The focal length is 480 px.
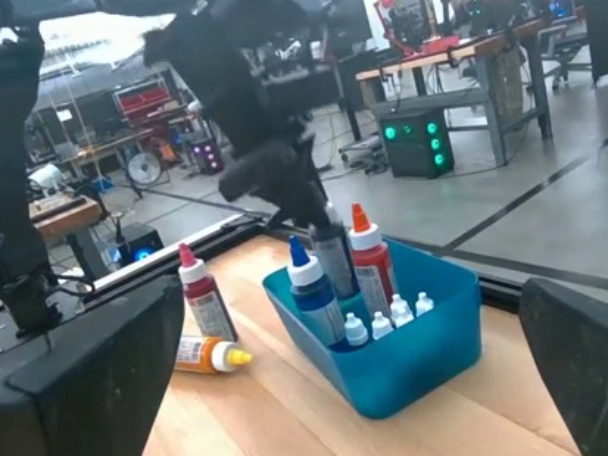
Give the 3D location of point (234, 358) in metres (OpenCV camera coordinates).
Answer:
(-0.064, 0.121, 0.442)

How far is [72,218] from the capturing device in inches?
57.33

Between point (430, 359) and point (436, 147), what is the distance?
9.797ft

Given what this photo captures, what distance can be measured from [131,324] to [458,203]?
274.2cm

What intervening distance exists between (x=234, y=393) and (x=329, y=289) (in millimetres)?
138

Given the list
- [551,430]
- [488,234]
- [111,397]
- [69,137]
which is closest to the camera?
[111,397]

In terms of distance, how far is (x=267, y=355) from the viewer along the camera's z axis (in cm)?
46.7

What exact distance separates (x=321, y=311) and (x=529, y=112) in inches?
130.93

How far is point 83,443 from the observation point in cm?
7.0

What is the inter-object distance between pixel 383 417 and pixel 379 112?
3354 millimetres

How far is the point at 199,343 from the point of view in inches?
18.31

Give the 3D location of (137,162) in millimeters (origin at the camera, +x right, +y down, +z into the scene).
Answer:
(-1448, -570, 4177)

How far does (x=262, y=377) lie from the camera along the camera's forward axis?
17.14 inches

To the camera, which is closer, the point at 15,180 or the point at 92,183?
the point at 15,180

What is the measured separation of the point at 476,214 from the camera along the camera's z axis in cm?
246.1

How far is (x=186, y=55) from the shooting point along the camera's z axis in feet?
1.25

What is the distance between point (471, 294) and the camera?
339 mm

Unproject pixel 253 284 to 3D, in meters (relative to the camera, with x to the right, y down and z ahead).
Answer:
(-0.067, 0.076, 0.641)

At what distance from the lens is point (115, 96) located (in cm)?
404.9

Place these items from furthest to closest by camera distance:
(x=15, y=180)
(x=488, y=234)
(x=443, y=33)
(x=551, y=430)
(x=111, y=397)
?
(x=443, y=33), (x=488, y=234), (x=15, y=180), (x=551, y=430), (x=111, y=397)

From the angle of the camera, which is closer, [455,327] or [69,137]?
[455,327]

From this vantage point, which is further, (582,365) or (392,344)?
(392,344)

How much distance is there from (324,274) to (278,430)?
125 mm
